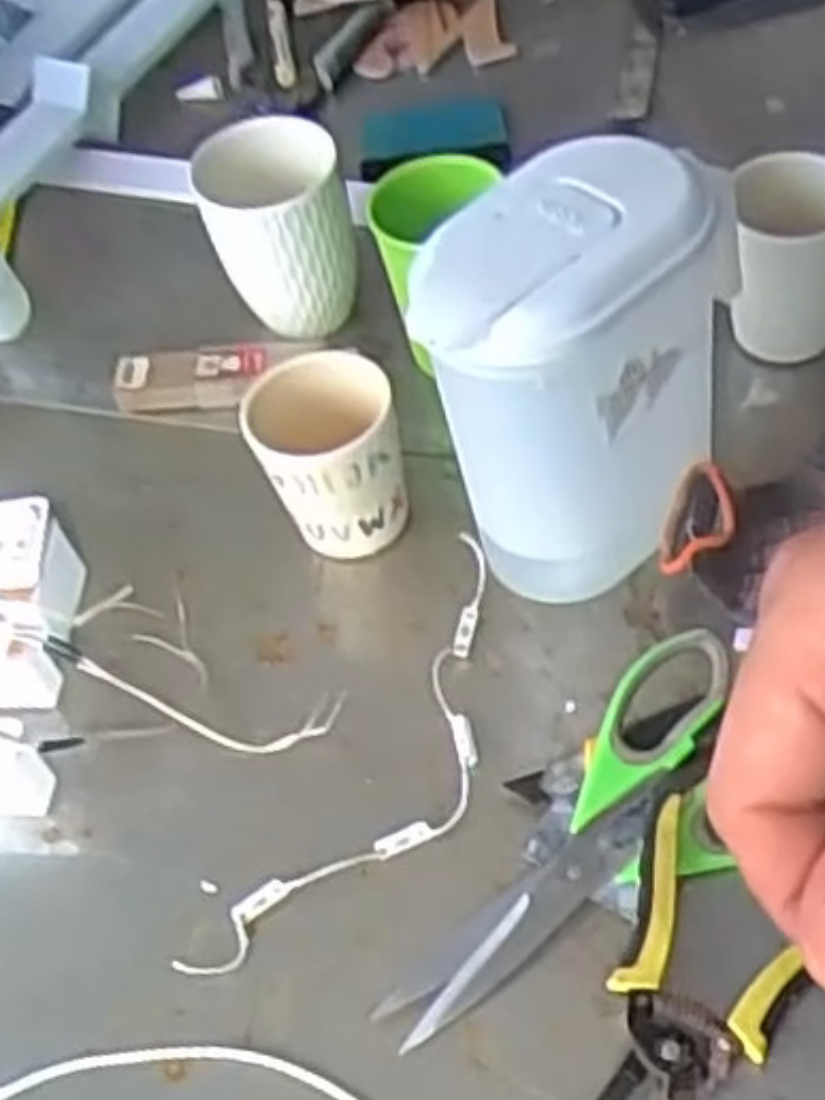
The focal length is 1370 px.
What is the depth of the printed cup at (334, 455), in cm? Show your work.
Edges: (331, 349), (332, 560)
Real span ≈ 10.8 cm
Span in the image = sqrt((332 - 331)^2 + (560 - 349)^2) = 211 px
Distance = focal length * real span / span in the image = 1370 * 10.8 / 211 = 70.1 cm
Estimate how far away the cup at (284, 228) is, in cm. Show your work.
Edges: (253, 117), (310, 341)
Real span ≈ 13.5 cm
Span in the image = sqrt((310 - 253)^2 + (341 - 117)^2) = 231 px
Distance = focal length * real span / span in the image = 1370 * 13.5 / 231 = 80.1 cm
